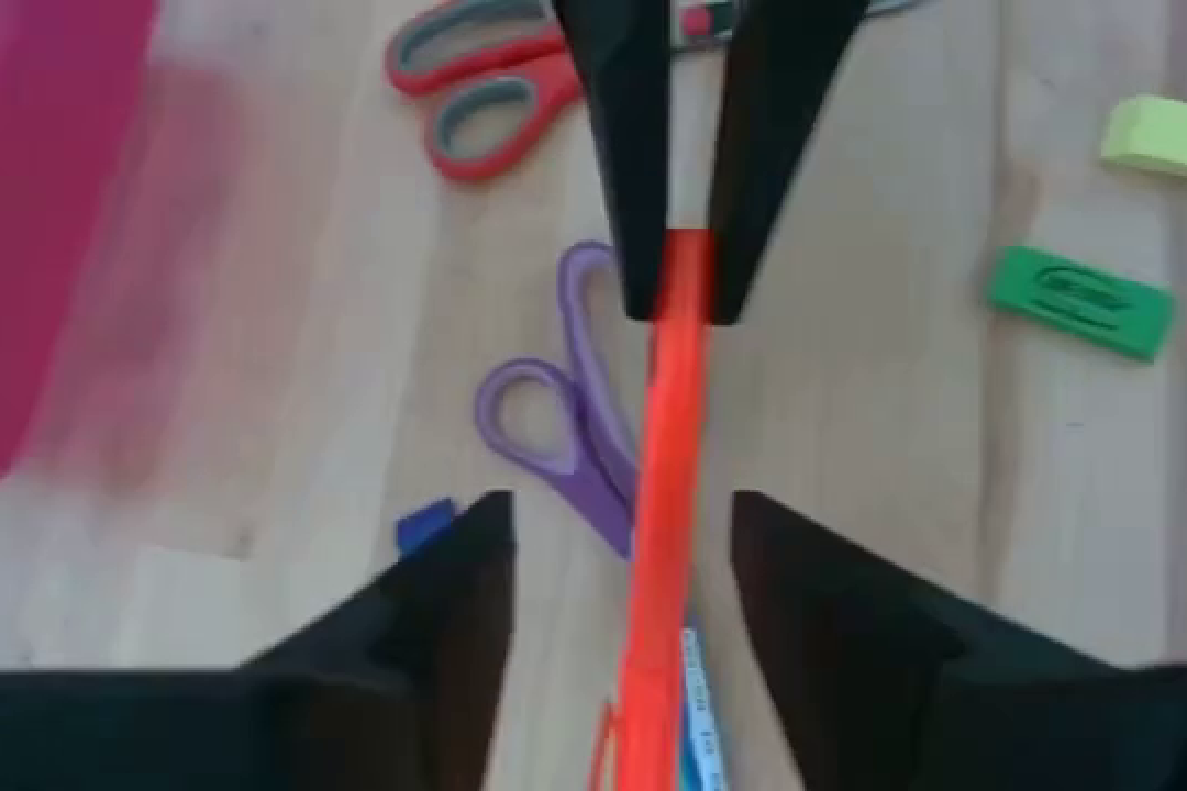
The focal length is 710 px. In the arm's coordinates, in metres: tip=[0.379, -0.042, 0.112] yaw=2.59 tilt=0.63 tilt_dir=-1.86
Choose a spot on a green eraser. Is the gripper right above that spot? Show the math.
Green eraser: at (1100, 306)
Spot straight below the gripper: (629, 527)
Offset right in the image: about 0.128 m
Offset up in the image: about 0.068 m
Image right, in the arm's axes = (cos(yaw), sin(yaw)) = (cos(2.59), sin(2.59)) = (-0.852, 0.524)
Image up, in the arm's axes = (-sin(yaw), cos(yaw)) = (-0.524, -0.852)
Move = offset right * image right + offset up * image up = 0.128 * (-0.852, 0.524) + 0.068 * (-0.524, -0.852) = (-0.145, 0.009) m
Goal = tip + move = (0.379, -0.042) + (-0.145, 0.009) = (0.234, -0.033) m
Length of the move = sqrt((-0.145)^2 + 0.009^2) = 0.145 m
Lined up (within 0.02 m)? 0.145 >= 0.02, so no
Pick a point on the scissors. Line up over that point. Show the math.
Scissors: at (515, 73)
Spot straight below the gripper: (629, 527)
Offset right in the image: about -0.047 m
Offset up in the image: about 0.173 m
Image right, in the arm's axes = (cos(yaw), sin(yaw)) = (cos(2.59), sin(2.59)) = (-0.852, 0.524)
Image up, in the arm's axes = (-sin(yaw), cos(yaw)) = (-0.524, -0.852)
Move = offset right * image right + offset up * image up = -0.047 * (-0.852, 0.524) + 0.173 * (-0.524, -0.852) = (-0.051, -0.172) m
Goal = tip + move = (0.379, -0.042) + (-0.051, -0.172) = (0.328, -0.214) m
Length of the move = sqrt((-0.051)^2 + (-0.172)^2) = 0.179 m
Lined up before moving (within 0.02 m)? 0.179 >= 0.02, so no
